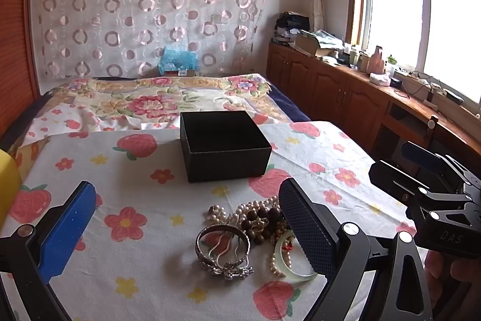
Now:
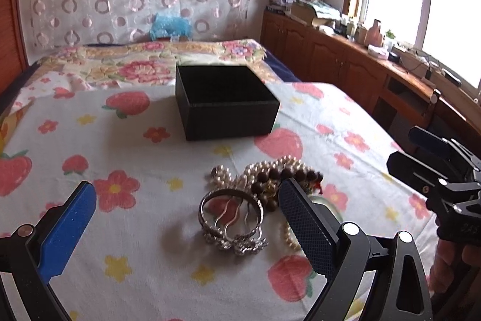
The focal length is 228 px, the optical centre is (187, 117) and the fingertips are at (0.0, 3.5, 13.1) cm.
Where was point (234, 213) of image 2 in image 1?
[226, 246]
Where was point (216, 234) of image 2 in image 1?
[209, 262]
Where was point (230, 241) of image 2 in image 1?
[221, 268]
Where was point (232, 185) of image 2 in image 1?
[225, 222]
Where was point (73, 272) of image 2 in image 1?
[87, 288]
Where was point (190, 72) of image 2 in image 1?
[192, 119]
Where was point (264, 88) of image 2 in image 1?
[259, 134]
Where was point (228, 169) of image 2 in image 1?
[223, 207]
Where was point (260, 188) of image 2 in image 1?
[249, 224]
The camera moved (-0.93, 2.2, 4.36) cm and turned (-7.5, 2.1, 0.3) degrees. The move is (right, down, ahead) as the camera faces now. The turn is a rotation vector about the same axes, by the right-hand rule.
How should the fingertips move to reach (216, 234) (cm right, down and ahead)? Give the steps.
In image 1: (209, 262)
Lens distortion: too large to triangulate
Estimated depth ≈ 18.4 cm
Right of the camera ≈ 2.6 cm
Down from the camera ≈ 10.4 cm
Offset = (right, down, depth) - fingertips = (2.6, 10.4, 18.4) - (0.0, 3.5, 13.1) = (2.6, 6.9, 5.3) cm
Between the fingers? no
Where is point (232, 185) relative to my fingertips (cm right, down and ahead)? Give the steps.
In image 1: (225, 222)
Lens distortion: too large to triangulate
Estimated depth ≈ 23.8 cm
Right of the camera ≈ 4.9 cm
Down from the camera ≈ 7.4 cm
Offset = (right, down, depth) - fingertips = (4.9, 7.4, 23.8) - (0.0, 3.5, 13.1) = (4.9, 3.9, 10.7) cm
Between the fingers? no
